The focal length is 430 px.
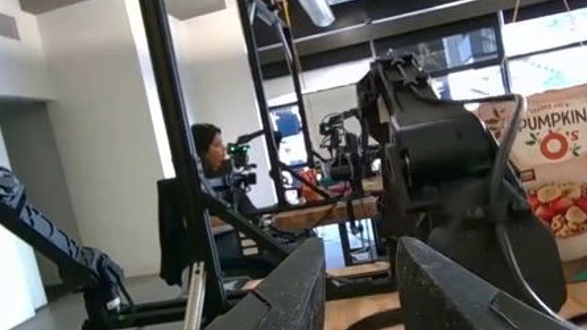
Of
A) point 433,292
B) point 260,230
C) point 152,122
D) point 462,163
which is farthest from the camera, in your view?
point 152,122

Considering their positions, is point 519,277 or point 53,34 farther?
point 53,34

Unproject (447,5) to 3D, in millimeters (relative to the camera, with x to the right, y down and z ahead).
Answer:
(1771, -1811, 4781)

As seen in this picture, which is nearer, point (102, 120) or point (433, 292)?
point (433, 292)

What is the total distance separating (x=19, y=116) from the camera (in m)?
4.335

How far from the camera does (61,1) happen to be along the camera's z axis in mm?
4476

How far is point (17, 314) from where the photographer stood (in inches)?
151.49

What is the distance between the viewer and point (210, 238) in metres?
0.883

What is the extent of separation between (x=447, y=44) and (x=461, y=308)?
5.239m

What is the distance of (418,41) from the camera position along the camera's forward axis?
4880 mm

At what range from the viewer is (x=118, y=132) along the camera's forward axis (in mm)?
4457

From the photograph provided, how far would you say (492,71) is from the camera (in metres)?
4.681

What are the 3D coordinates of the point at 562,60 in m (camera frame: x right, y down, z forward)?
(2.986, -1.165, 4.479)

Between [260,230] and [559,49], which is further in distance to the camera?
[559,49]

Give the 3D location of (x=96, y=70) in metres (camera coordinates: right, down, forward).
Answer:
(-1.946, -0.933, 4.488)

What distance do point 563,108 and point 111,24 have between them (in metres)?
4.593

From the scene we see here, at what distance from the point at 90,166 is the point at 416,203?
4768mm

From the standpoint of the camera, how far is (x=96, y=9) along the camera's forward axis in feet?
14.709

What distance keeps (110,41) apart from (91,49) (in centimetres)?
21.3

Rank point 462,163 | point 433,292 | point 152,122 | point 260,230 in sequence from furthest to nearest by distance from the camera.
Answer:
point 152,122 > point 260,230 > point 462,163 > point 433,292

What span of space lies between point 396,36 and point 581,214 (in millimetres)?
4654

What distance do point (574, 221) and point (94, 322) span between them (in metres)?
0.986

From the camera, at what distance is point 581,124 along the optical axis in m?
0.627
